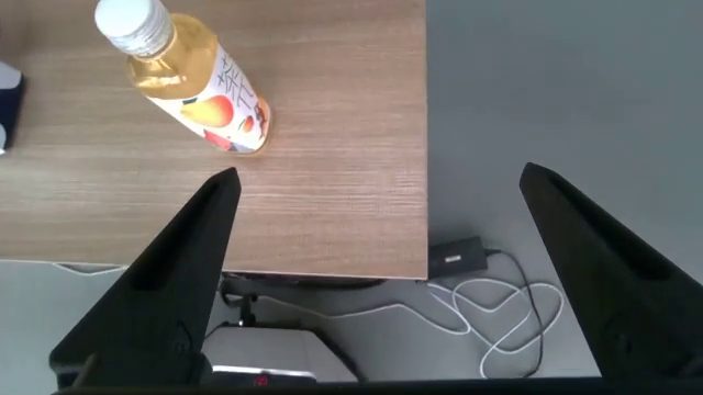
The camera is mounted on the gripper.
(1) Who's closer to the camera, point [398, 264] or point [662, 21]?
Solution: point [398, 264]
(2) For the log: distance between point [95, 69] and the juice bottle located at [193, 81] in cm? Number only. Answer missing if you can't see it.
Solution: 29.2
(3) Compute the depth of the can in camera coordinates. Use cm. Number only. Answer missing if you can't see it.
Solution: missing
(4) Which is closer to the camera if you compare point [671, 199] and point [331, 27]?
Solution: point [331, 27]
